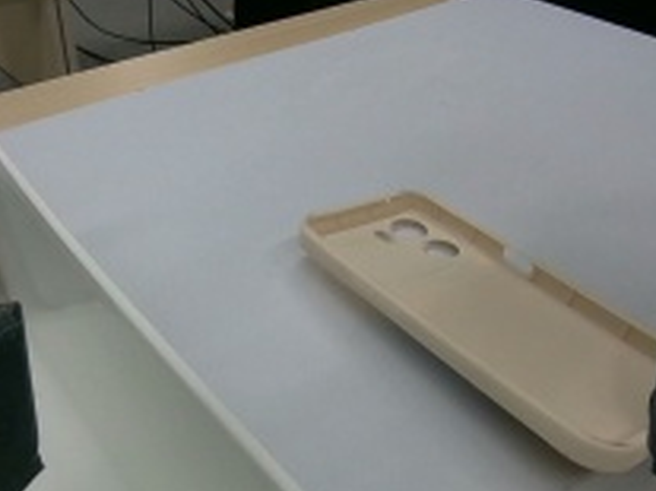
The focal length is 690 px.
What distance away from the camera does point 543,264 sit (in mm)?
317

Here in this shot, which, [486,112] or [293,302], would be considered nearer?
[293,302]

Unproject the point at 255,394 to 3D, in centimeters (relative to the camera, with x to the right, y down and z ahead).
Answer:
(-2.8, 5.8, 26.3)

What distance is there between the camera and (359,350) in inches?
11.29

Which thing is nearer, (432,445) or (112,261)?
(432,445)

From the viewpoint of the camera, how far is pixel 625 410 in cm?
26.2

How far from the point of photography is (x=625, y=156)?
436mm

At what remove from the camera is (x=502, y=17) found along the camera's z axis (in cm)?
62.0

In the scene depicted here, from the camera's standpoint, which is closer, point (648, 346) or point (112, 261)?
point (648, 346)

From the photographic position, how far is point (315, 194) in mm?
380

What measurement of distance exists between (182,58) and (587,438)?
0.44 metres

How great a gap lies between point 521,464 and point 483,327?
6.5 centimetres

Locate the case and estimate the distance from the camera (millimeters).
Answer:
(489, 321), 298 millimeters

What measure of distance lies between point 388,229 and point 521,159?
12.7cm

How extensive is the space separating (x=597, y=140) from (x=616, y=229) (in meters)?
0.10

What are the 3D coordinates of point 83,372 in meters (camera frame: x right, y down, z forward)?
(-0.077, 0.040, 0.210)

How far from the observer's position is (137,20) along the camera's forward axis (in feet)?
6.77

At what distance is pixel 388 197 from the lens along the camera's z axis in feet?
1.15
